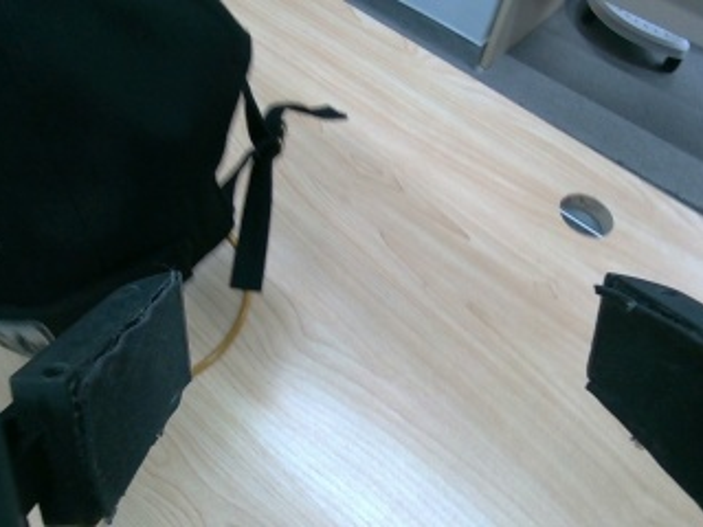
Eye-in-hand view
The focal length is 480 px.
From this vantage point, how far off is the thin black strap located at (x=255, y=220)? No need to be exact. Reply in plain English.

About 24 cm.

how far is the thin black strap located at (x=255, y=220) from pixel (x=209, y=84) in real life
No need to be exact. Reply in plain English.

It's about 8 cm.

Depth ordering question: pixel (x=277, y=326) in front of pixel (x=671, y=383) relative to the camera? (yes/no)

no

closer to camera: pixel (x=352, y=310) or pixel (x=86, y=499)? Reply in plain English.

Pixel (x=86, y=499), it seems.

